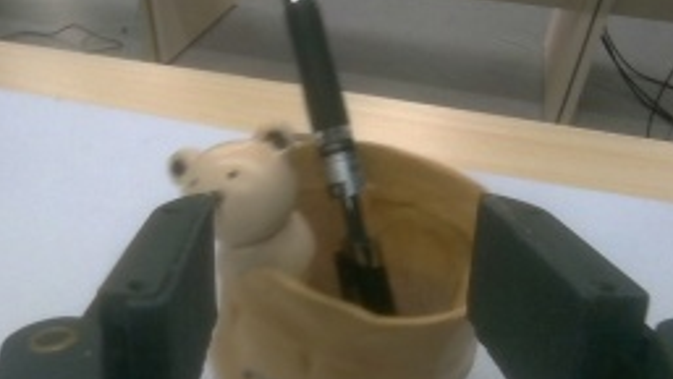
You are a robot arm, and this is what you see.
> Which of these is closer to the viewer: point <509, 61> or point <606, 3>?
Point <606, 3> sits closer.
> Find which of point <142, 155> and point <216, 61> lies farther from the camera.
The farther one is point <216, 61>.
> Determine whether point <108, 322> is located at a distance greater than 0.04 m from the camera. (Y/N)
Y
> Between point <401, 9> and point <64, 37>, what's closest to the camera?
Looks like point <64, 37>.
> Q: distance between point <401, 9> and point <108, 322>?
2.34 m or so.
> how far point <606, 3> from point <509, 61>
I get 0.57 m.
